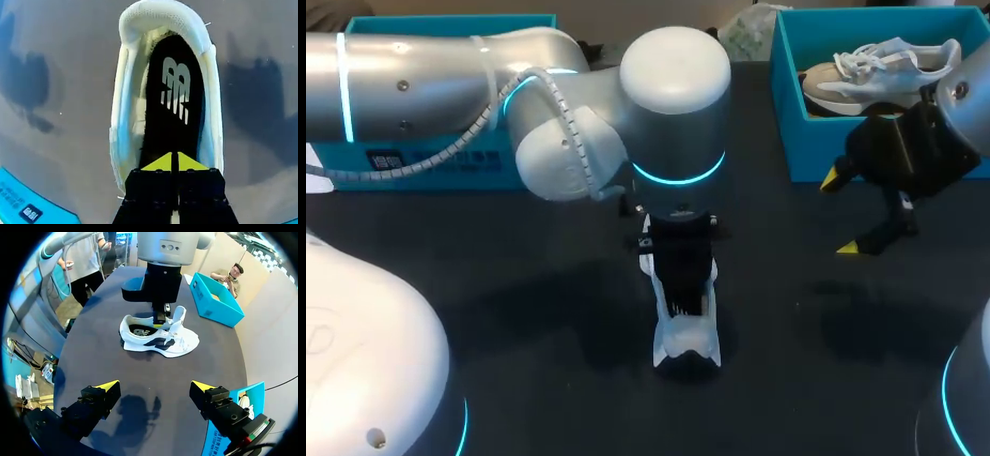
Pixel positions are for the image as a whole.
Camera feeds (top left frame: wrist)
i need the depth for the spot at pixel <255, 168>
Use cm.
18.5 cm
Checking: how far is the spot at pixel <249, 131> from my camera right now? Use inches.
6.9 in
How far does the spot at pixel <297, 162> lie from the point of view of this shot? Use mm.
168 mm
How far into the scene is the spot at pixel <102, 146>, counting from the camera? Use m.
0.223 m
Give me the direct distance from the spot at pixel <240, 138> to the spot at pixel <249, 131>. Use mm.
14 mm
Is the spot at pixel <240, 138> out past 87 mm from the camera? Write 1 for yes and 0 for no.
1
